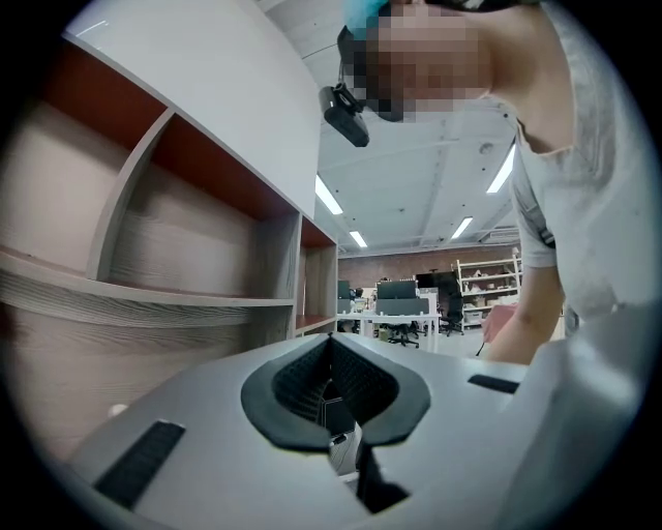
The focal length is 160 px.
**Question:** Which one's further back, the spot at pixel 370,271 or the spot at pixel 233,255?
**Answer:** In this photo, of the spot at pixel 370,271 and the spot at pixel 233,255, the more distant one is the spot at pixel 370,271.

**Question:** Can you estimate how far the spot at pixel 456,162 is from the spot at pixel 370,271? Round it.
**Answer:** The spot at pixel 370,271 and the spot at pixel 456,162 sit about 3.7 metres from each other.

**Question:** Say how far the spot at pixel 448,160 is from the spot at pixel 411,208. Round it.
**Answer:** The spot at pixel 448,160 and the spot at pixel 411,208 sit about 1.6 metres from each other.

